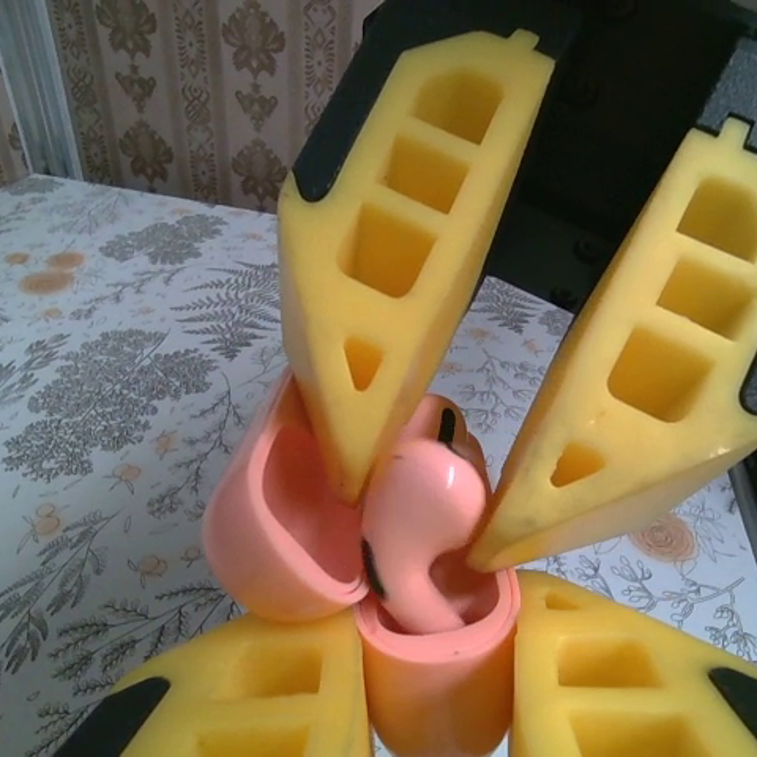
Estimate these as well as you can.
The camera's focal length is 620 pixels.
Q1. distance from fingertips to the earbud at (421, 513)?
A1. about 0.027 m

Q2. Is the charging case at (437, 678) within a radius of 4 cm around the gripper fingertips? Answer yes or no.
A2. yes

